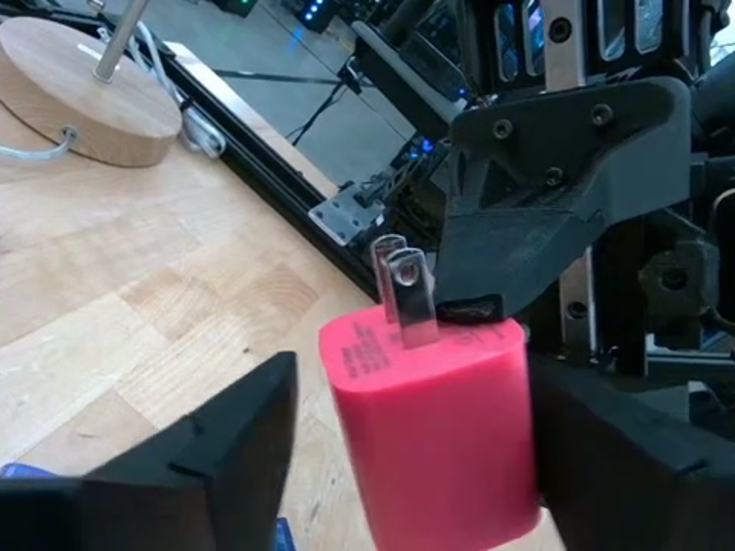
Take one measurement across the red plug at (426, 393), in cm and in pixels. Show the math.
Actual span ≈ 3.2 cm
Endpoints: (335, 401), (528, 385)
Span in pixels = sqrt((528 - 335)^2 + (401 - 385)^2) = 194 px
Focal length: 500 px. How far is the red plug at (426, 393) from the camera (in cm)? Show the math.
Distance from the camera = focal length * actual span / span in pixels = 500 * 3.2 / 194 = 8.2 cm
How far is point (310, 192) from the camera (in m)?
0.544
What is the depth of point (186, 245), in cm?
37.2
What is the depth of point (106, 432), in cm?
23.5
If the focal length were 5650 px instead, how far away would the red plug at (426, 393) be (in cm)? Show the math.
Distance from the camera = focal length * actual span / span in pixels = 5650 * 3.2 / 194 = 93.2 cm
